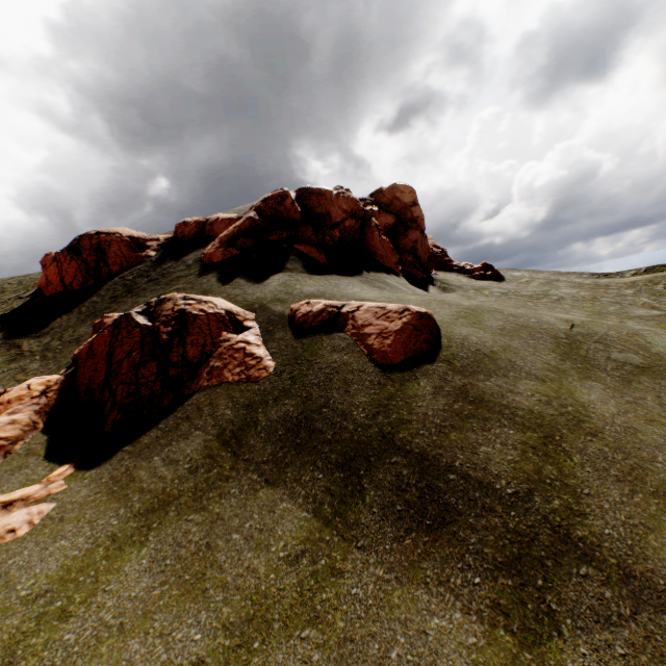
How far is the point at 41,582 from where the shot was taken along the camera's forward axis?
18.7 feet

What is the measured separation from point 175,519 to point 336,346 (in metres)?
5.87

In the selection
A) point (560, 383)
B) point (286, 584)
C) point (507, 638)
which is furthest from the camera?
point (560, 383)

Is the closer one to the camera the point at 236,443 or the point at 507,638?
the point at 507,638

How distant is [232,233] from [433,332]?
12.4 m

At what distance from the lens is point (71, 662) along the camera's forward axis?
4.64 metres

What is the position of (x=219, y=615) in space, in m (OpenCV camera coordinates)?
(-1.75, 4.33, 5.11)

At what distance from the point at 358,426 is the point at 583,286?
26369mm

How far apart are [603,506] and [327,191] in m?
18.3

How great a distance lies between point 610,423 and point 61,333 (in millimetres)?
20899

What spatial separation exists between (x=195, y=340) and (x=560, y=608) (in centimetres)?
1045

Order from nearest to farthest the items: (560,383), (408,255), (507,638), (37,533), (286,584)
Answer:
1. (507,638)
2. (286,584)
3. (37,533)
4. (560,383)
5. (408,255)

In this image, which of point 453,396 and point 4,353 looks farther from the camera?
point 4,353

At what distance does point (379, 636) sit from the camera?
185 inches

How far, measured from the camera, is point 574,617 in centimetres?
466

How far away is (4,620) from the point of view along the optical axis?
517 centimetres

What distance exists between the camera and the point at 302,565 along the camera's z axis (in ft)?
18.6

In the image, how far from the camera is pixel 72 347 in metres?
14.4

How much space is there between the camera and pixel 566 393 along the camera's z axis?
861 cm

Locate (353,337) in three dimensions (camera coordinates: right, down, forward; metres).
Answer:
(0.63, 0.15, 10.35)

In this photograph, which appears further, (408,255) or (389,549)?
(408,255)

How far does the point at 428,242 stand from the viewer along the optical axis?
30000 millimetres

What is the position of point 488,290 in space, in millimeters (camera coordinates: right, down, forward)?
(11045, -2992, 23641)
